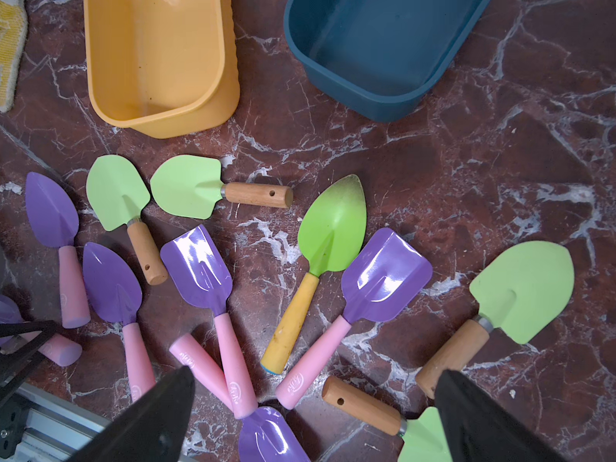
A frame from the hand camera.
1. Sweeping your gaze from the left side of the picture, which of the purple shovel near (384, 278) or the yellow handle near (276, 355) would you notice earlier?
the yellow handle
2. Knock the purple shovel near (384, 278) into the yellow handle: which way does the yellow handle go on camera, right or left?
left
3. With scissors working down from the picture's top, which of the yellow handle or the green shovel near (333, 225) do they reach first?
the green shovel
